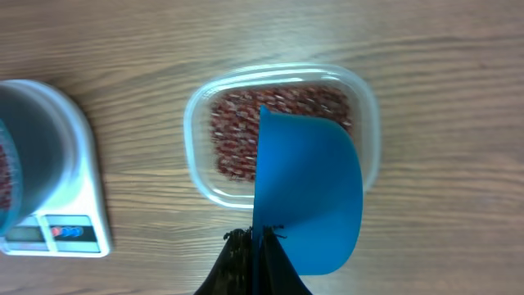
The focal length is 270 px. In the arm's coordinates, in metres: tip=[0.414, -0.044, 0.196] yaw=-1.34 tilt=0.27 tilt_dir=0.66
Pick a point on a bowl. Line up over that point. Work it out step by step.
Bowl: at (232, 193)
Going straight down, the gripper lands at: (282, 145)
Gap right in the image: about -0.046 m
Gap up in the image: about -0.041 m
Image right, in the arm's axes = (cos(yaw), sin(yaw)) = (cos(-1.34), sin(-1.34)) = (0.229, -0.973)
Image up, in the arm's axes = (-sin(yaw), cos(yaw)) = (0.973, 0.229)
Move = gap right * image right + gap up * image up = -0.046 * (0.229, -0.973) + (-0.041) * (0.973, 0.229) = (-0.050, 0.035) m
Goal = tip + move = (0.414, -0.044) + (-0.050, 0.035) = (0.364, -0.009) m
Distance to move = sqrt((-0.050)^2 + 0.035^2) = 0.061 m
Lined up to begin with (within 0.02 m)? 0.061 >= 0.02, so no
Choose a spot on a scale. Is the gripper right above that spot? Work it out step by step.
Scale: at (64, 230)
Going straight down, the gripper lands at: (282, 145)
Gap right in the image: about -0.271 m
Gap up in the image: about -0.114 m
Image right, in the arm's axes = (cos(yaw), sin(yaw)) = (cos(-1.34), sin(-1.34)) = (0.229, -0.973)
Image up, in the arm's axes = (-sin(yaw), cos(yaw)) = (0.973, 0.229)
Move = gap right * image right + gap up * image up = -0.271 * (0.229, -0.973) + (-0.114) * (0.973, 0.229) = (-0.173, 0.238) m
Goal = tip + move = (0.414, -0.044) + (-0.173, 0.238) = (0.241, 0.194) m
Distance to move = sqrt((-0.173)^2 + 0.238^2) = 0.294 m
Lined up (within 0.02 m)? 0.294 >= 0.02, so no
